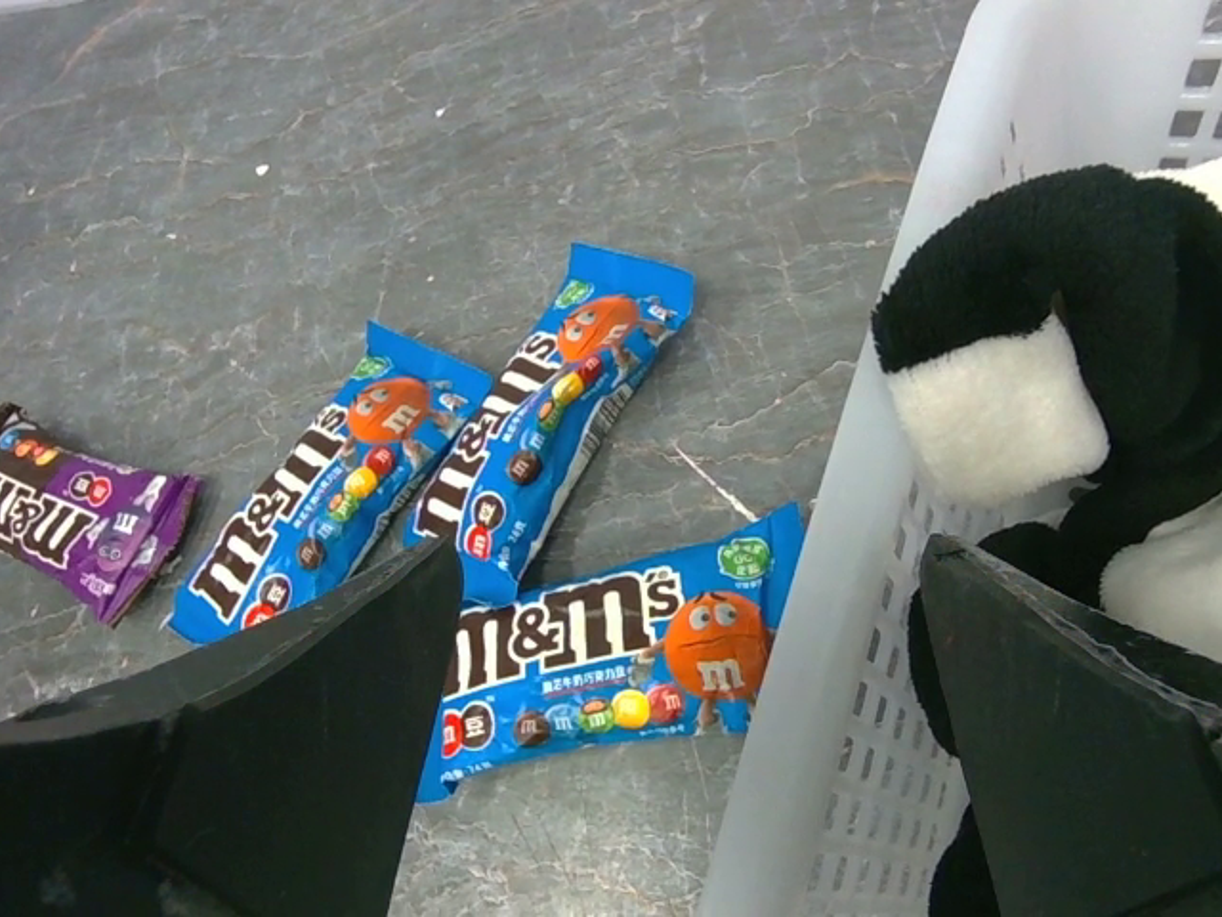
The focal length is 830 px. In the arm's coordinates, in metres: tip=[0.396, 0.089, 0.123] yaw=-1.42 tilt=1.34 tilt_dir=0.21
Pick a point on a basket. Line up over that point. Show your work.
Basket: at (827, 631)
Spot straight below the gripper: (771, 659)
Error right in the image ~ 0.023 m
Error up in the image ~ -0.014 m (as if seen from straight overhead; perspective puts the point's pixel above the landing spot)
Image right, in the arm's axes = (cos(yaw), sin(yaw)) = (cos(-1.42), sin(-1.42)) = (0.150, -0.989)
Image up, in the arm's axes = (-sin(yaw), cos(yaw)) = (0.989, 0.150)
Move = error right * image right + error up * image up = 0.023 * (0.150, -0.989) + (-0.014) * (0.989, 0.150) = (-0.010, -0.025) m
Target = tip + move = (0.396, 0.089) + (-0.010, -0.025) = (0.386, 0.064) m
Distance to move = sqrt((-0.010)**2 + (-0.025)**2) = 0.027 m
Lined up before the move (within 0.02 m)? 0.027 >= 0.02, so no
